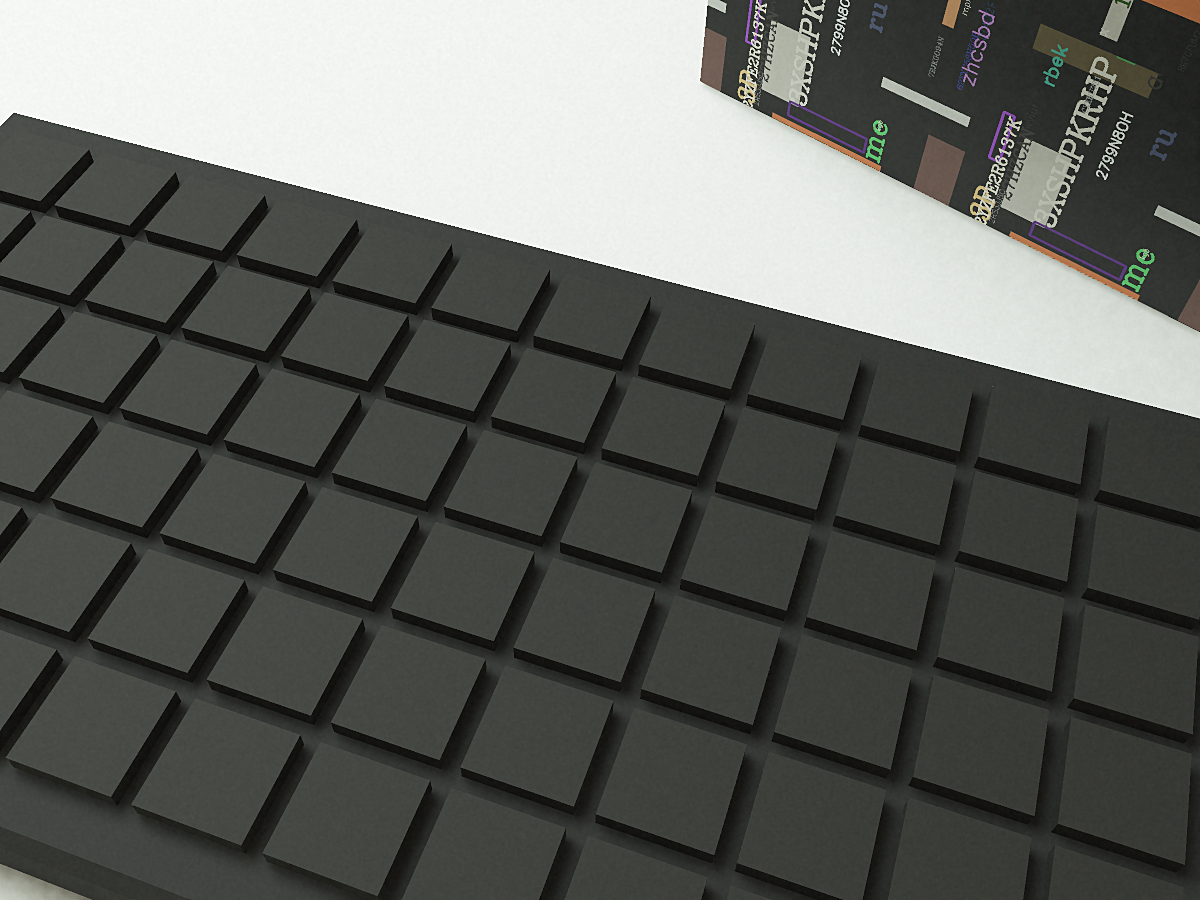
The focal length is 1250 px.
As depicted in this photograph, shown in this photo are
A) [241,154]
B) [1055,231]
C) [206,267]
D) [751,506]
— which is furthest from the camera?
[241,154]

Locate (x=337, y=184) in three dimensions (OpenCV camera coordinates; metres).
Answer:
(-0.055, -0.056, 0.261)

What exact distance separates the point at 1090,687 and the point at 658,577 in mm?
63

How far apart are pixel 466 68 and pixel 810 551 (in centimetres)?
15.5

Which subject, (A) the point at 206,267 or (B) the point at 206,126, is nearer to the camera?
(A) the point at 206,267

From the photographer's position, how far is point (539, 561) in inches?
7.43

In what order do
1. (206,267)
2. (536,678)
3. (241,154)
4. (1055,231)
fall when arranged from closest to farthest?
(536,678) → (206,267) → (1055,231) → (241,154)

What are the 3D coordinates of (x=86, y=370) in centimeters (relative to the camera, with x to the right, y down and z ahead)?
(-8.5, -1.3, 20.6)

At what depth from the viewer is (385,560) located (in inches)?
7.27

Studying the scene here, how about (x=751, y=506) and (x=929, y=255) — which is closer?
(x=751, y=506)

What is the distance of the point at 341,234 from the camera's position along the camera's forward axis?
0.23 metres

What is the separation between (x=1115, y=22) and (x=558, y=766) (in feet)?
0.51

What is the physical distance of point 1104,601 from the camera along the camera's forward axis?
185mm

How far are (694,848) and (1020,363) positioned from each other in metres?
0.12

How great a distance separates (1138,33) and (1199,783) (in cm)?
12.3

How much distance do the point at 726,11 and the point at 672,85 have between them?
0.02 meters

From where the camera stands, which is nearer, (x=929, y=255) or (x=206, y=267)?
(x=206, y=267)

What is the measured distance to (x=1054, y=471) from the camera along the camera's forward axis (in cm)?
19.7

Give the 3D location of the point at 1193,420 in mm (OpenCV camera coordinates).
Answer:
(99, -5, 208)

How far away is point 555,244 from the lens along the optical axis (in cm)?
25.1

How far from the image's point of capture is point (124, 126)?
272 mm

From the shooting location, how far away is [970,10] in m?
0.23

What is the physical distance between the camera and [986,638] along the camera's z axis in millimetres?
179
